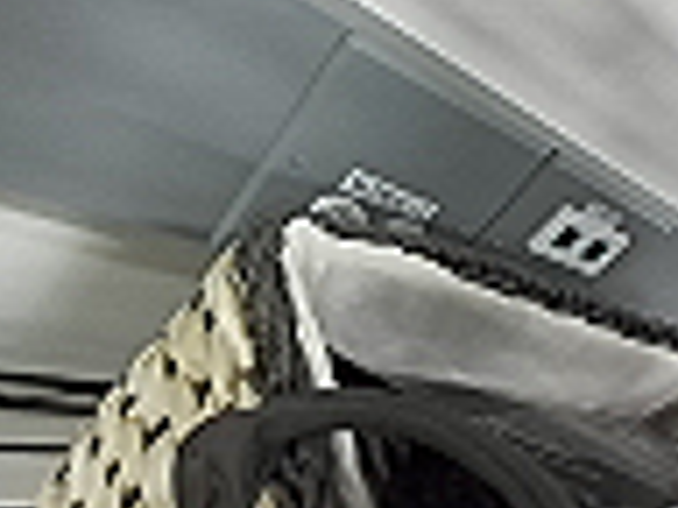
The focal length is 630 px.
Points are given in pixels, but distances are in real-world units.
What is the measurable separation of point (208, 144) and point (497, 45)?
0.508ft

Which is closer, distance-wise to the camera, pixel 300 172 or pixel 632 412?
pixel 300 172

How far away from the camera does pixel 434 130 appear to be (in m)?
0.292

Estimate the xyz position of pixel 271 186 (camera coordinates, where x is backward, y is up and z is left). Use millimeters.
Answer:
(-294, 30, 29)

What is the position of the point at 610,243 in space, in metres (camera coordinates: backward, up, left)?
(-0.376, 0.007, -0.169)

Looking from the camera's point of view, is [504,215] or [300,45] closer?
[300,45]

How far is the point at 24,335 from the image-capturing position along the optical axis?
1.246 feet

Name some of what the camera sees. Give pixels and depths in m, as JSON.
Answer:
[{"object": "outlet", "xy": [568, 236], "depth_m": 0.362}]

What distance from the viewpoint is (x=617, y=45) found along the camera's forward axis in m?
0.336

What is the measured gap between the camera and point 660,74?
1.167ft

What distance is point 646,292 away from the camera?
16.82 inches

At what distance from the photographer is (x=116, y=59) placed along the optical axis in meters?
0.241

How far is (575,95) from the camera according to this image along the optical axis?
1.156 ft

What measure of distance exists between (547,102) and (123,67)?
223 mm

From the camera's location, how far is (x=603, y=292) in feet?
1.350

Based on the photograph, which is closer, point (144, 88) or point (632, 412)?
point (144, 88)

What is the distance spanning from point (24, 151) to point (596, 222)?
0.288 meters

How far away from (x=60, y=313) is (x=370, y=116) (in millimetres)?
215
